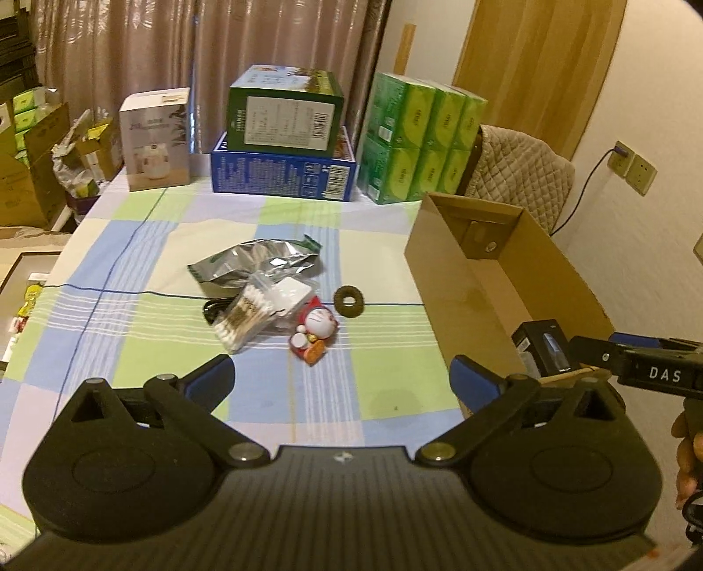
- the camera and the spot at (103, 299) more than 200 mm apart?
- yes
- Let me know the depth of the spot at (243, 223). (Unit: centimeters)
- 54.8 cm
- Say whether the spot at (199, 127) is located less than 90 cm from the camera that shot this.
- no
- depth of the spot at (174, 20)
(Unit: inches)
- 38.1 in
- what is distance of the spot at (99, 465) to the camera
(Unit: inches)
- 1.7 in
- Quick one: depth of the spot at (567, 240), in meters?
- 0.876 m
